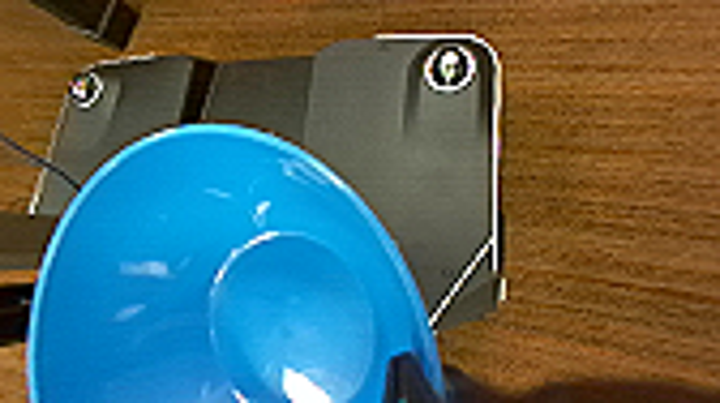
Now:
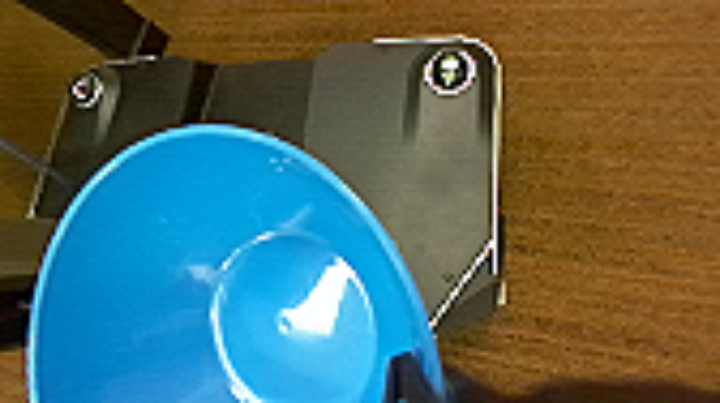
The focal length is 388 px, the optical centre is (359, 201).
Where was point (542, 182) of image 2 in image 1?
[542, 178]
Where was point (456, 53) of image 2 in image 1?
[456, 49]
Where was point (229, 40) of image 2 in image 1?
[228, 39]
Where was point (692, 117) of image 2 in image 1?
[692, 113]
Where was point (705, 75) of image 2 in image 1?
[705, 70]
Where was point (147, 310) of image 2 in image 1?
[147, 307]
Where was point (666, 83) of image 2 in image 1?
[666, 79]
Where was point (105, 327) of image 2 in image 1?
[105, 324]
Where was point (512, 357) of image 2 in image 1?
[512, 354]
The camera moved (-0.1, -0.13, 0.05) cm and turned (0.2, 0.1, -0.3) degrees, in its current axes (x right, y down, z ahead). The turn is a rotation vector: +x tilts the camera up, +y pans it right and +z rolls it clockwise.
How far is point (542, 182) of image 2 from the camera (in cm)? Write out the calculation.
Match in image 1: (542, 178)
Lens distortion: small
Without the rotation = (542, 178) rotated by (-0.2, -0.1, 0.3) degrees = (541, 180)
Shift in y = 180 - 182 = -2 px, too small to triangulate
Depth ≈ 53.7 cm
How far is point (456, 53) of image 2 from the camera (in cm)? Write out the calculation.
Match in image 1: (456, 49)
Lens distortion: small
Without the rotation = (456, 49) rotated by (-0.2, -0.1, 0.3) degrees = (456, 51)
Shift in y = 51 - 53 = -2 px, too small to triangulate
Depth ≈ 45.0 cm
